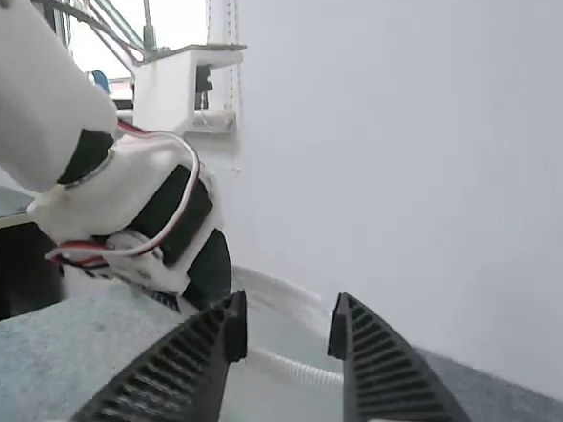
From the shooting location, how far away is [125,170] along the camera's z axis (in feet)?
0.509

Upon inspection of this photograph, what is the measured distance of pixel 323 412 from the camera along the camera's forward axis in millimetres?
379

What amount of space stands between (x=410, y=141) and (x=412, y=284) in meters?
0.166

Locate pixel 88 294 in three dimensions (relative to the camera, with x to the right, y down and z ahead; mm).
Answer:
(-265, 115, 590)

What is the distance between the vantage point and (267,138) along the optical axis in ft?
2.045

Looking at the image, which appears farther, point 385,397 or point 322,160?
point 322,160

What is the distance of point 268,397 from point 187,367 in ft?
1.098

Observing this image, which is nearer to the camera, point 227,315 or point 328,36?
point 227,315

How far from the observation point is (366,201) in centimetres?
52.5

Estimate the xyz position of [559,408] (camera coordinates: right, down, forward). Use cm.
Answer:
(25.0, 17.8, 38.2)

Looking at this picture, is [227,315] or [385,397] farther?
[227,315]

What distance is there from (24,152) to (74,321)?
1.502ft

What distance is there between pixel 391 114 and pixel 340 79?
0.082m

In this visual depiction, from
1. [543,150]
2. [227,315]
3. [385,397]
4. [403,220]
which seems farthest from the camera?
[403,220]

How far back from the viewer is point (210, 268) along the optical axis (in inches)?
7.33

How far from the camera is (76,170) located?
0.145m

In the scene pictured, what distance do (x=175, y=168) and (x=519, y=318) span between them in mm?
398

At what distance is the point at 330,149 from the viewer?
1.806ft

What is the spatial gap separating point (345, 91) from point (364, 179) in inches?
4.27

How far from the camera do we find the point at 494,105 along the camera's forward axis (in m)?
0.410

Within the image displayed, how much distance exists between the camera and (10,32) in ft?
0.390

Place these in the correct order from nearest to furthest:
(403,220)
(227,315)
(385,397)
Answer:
(385,397), (227,315), (403,220)

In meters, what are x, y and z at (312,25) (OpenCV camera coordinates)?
(0.039, -0.232, 0.540)
